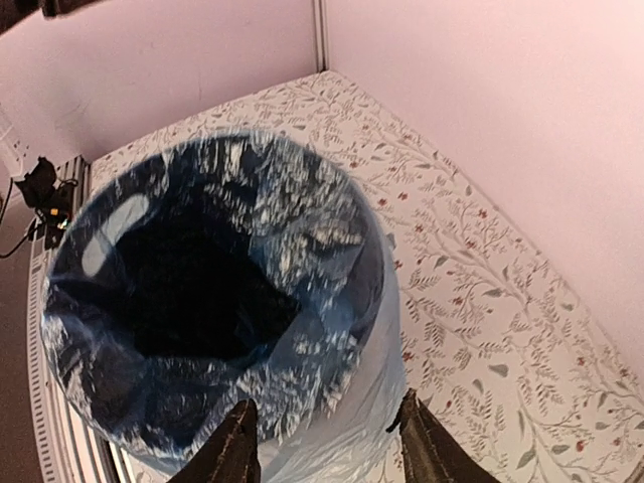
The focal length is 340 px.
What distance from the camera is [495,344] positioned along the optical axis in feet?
1.38

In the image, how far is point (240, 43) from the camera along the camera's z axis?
77.2 cm

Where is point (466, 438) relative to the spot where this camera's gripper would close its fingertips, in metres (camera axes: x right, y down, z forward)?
(0.175, 0.194, 0.259)

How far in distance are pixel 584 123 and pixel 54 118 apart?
107.1 centimetres

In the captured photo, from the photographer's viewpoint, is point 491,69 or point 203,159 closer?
point 203,159

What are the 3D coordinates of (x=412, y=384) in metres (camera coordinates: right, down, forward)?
(0.112, 0.184, 0.401)

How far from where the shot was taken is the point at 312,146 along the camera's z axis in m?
0.68

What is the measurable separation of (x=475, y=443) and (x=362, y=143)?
569 millimetres

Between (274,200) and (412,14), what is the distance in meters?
0.52

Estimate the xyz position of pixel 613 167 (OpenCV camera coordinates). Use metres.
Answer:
(0.368, -0.092, 0.322)

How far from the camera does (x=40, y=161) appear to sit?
1.708 feet

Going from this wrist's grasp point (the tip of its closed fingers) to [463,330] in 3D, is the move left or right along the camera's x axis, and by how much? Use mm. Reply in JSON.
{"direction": "right", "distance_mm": 192}

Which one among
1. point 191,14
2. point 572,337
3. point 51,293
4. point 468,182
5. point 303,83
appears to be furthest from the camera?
point 303,83

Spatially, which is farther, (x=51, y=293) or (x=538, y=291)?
(x=538, y=291)

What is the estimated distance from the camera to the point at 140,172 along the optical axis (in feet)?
0.80

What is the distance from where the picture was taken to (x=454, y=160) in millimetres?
628

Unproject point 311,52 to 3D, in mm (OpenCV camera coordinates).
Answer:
(-35, -534, 883)

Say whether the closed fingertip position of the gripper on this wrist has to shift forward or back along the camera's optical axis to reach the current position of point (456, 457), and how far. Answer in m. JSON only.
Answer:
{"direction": "back", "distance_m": 0.034}

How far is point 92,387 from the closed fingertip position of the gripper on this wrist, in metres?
0.14

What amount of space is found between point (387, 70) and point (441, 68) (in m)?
0.17

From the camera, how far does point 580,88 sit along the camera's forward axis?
319 millimetres

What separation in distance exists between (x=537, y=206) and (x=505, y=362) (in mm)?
250

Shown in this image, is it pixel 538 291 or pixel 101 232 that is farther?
pixel 538 291

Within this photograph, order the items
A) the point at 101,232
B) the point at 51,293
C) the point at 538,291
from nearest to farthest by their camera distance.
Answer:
the point at 51,293 → the point at 101,232 → the point at 538,291

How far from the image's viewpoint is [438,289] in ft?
1.57

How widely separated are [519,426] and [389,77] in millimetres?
697

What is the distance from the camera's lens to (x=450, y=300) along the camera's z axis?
1.533 ft
